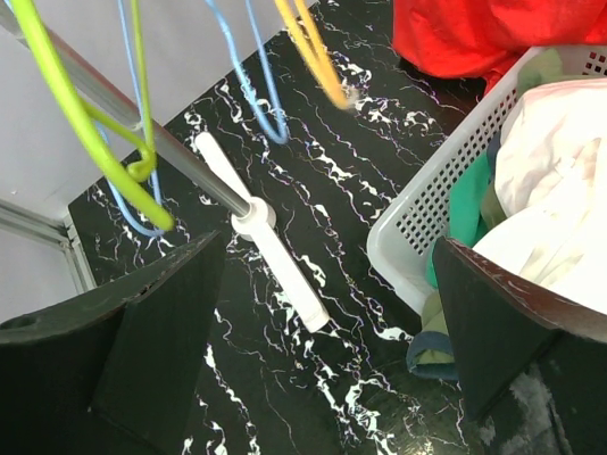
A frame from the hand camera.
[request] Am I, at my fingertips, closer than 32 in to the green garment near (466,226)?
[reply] yes
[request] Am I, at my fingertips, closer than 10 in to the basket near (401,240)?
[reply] no
